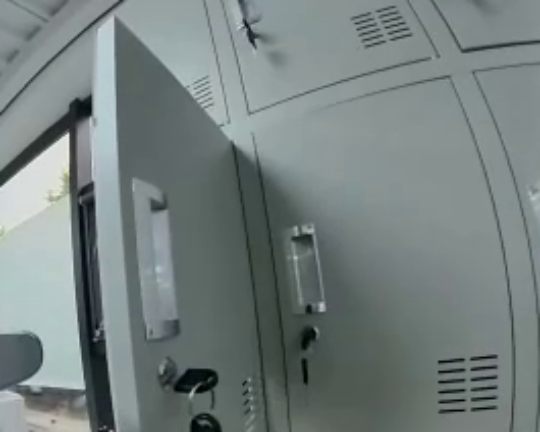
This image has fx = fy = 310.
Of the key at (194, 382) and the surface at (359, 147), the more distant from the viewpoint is the surface at (359, 147).
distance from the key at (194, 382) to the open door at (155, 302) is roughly 5.8 cm
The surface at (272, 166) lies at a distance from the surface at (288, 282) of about 15.4 cm.
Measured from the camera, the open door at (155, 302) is 18.2 cm away.
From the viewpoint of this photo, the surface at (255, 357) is 35.6 cm away.
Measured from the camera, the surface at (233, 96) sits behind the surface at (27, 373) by 37.5 cm.
